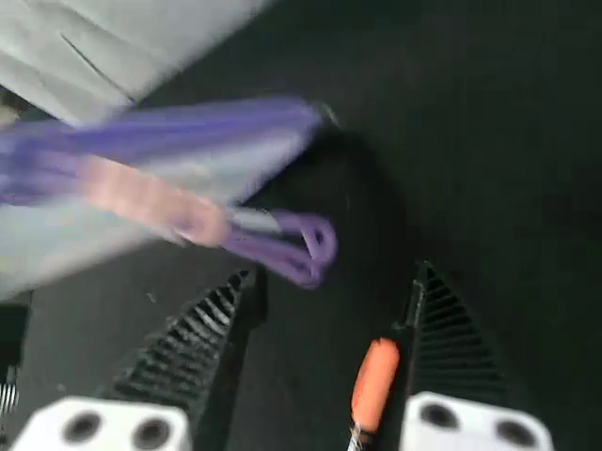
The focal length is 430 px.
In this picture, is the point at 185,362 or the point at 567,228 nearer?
the point at 185,362

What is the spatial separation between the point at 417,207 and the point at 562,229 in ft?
0.235

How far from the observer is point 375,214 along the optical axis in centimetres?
25.2

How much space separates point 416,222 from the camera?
0.764 ft

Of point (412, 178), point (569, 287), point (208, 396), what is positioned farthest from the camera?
point (412, 178)

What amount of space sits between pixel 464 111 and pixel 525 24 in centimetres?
5.1

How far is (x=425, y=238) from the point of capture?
0.744 ft

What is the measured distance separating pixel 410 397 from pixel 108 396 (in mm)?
57

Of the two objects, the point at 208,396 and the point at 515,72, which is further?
the point at 515,72

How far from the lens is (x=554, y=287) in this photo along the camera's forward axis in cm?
18.1

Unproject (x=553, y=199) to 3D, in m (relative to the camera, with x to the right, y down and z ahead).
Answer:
(0.113, -0.008, 0.188)

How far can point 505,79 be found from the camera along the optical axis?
221mm

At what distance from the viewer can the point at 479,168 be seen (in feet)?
0.715

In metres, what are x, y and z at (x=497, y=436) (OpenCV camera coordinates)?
(0.034, 0.037, 0.072)

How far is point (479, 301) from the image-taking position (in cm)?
20.1

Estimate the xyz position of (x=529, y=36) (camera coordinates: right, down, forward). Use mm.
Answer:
(119, -93, 218)

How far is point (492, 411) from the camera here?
7.7 centimetres

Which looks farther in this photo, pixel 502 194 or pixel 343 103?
pixel 343 103

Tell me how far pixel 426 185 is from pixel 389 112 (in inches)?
2.33

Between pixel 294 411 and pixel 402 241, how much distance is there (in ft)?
0.411

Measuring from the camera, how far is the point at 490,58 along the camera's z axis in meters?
0.230

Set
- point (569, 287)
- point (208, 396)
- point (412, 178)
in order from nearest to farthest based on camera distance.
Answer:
point (208, 396) < point (569, 287) < point (412, 178)
